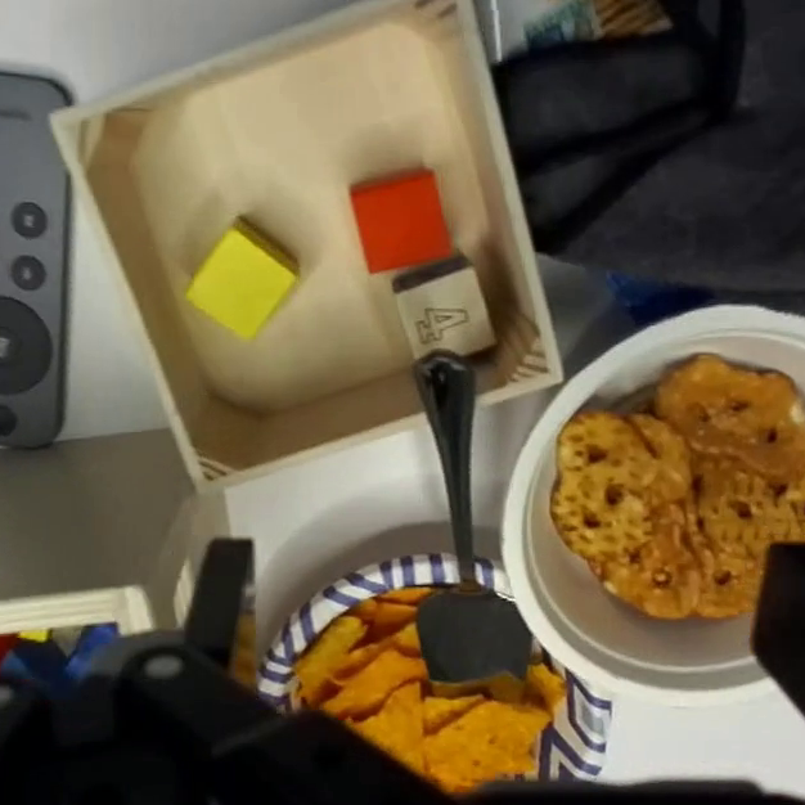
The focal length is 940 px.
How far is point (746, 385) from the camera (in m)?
0.355
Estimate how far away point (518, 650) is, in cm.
39.5
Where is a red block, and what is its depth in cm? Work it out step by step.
Position in the image: (400, 221)
Edge pixels: (389, 176), (412, 268)
Apparent span = √((412 − 389)² + (268 − 176)²) = 95 px
True span ≈ 3.2 cm
Depth = focal length × true span / apparent span = 940 × 3.2 / 95 = 31.7 cm
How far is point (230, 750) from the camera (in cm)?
9.3
